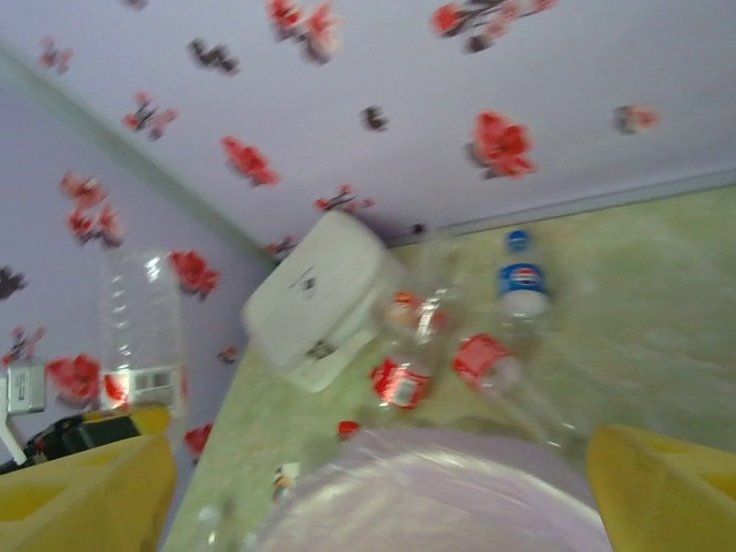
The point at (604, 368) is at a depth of 47.5 cm.
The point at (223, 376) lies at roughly 93.8 cm from the camera.
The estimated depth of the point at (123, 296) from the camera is 38.9 cm.
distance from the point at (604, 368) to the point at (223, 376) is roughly 73.4 cm
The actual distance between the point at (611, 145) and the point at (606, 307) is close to 20.0 cm.
